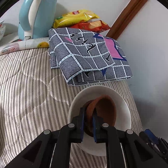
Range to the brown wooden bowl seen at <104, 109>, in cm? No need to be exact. The distance between the lens and the brown wooden bowl seen at <104, 109> is 13 centimeters.
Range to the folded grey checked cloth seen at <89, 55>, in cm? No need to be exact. The z-distance from the camera to the folded grey checked cloth seen at <89, 55> is 21 centimeters.
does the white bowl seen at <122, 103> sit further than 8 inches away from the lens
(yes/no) no
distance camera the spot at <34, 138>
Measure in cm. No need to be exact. Measured from the camera, the spot at <34, 138> is 10 centimeters away.
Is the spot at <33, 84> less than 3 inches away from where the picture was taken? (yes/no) no
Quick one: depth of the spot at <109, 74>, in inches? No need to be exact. Seen from the camera, the spot at <109, 74> lies at a depth of 10 inches.
